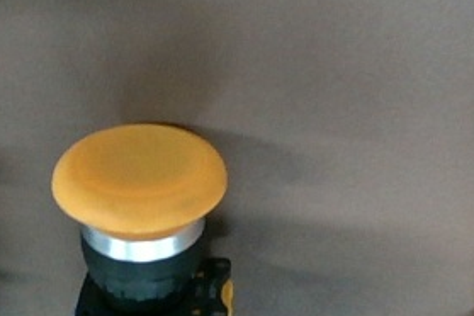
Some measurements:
**Tell me if the yellow button located at <136, 182> would slide into a 50 mm opening without touching the sides.**
Yep.

